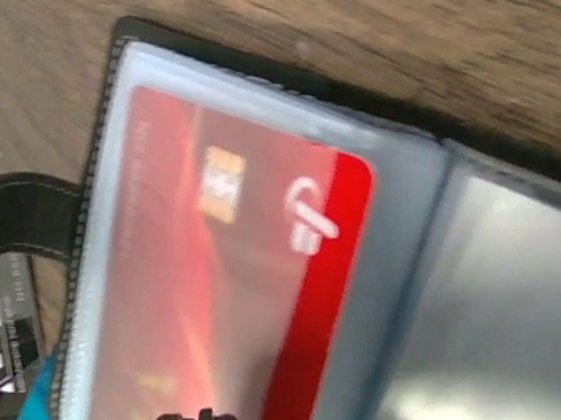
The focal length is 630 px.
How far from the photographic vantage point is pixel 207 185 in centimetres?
10.2

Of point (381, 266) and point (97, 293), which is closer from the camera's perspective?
point (381, 266)

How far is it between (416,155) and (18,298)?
0.132m

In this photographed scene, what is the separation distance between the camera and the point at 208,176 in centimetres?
10.1

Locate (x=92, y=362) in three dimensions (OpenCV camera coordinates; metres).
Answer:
(-0.040, 0.033, 0.129)

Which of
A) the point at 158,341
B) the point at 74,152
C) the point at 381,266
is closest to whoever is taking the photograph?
the point at 381,266

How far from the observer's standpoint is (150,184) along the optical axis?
0.112m

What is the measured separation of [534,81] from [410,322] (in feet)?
0.113

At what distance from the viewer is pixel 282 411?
3.70 inches

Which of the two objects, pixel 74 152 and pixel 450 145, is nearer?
pixel 450 145

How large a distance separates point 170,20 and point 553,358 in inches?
3.57

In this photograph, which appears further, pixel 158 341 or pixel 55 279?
pixel 55 279

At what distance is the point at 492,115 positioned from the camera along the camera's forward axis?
0.088 meters

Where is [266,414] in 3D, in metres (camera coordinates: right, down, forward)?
(-0.002, 0.031, 0.096)

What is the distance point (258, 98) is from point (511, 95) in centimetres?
3.4

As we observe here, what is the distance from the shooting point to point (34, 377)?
17.0cm

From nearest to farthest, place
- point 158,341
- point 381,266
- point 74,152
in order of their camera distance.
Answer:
1. point 381,266
2. point 158,341
3. point 74,152

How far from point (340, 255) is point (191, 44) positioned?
58 mm

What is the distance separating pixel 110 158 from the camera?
4.73 inches

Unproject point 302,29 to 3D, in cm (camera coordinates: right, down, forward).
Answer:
(0.3, -3.0, 10.5)

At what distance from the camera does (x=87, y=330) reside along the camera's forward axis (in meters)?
0.130

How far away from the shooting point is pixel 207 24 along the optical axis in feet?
0.389
